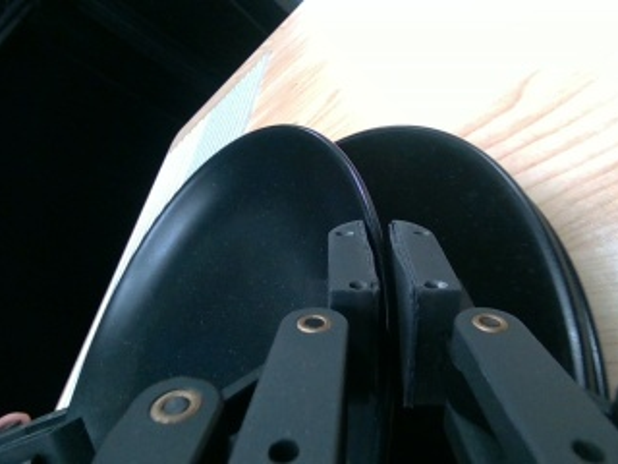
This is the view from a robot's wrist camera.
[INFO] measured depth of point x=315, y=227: 0.16 m
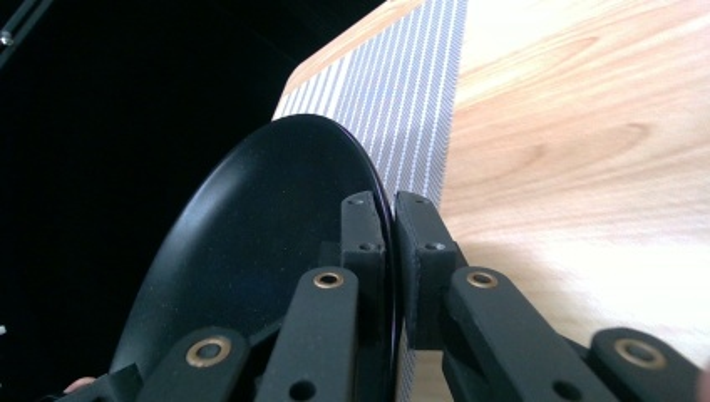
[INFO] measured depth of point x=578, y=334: 0.14 m
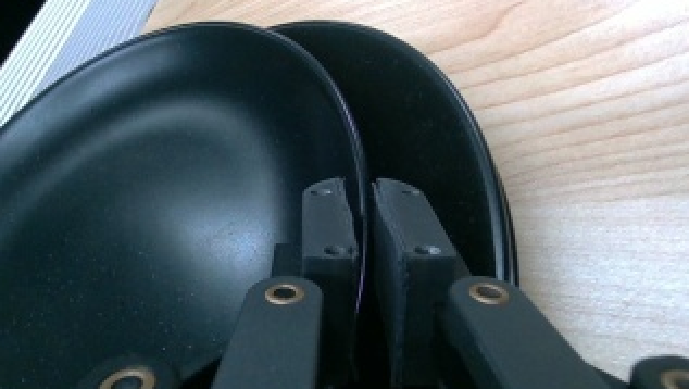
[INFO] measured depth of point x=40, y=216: 0.20 m
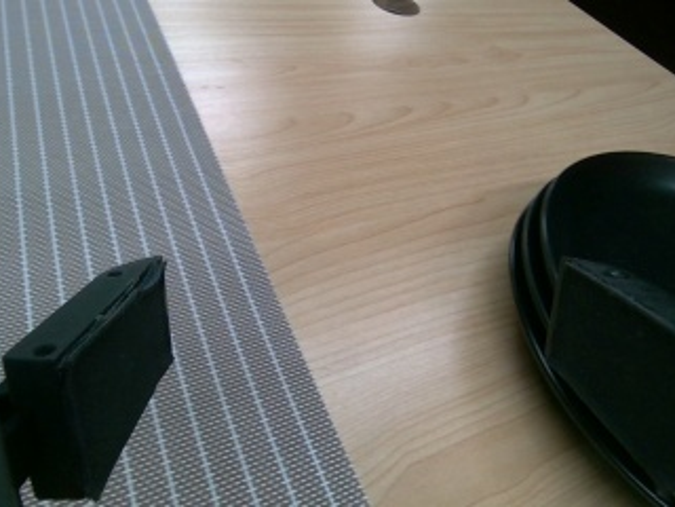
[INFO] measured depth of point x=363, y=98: 0.33 m
